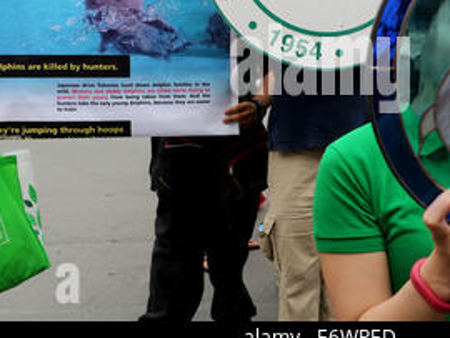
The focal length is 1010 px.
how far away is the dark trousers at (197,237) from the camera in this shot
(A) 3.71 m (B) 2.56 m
(B)
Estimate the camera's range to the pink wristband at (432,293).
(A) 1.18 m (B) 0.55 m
(A)
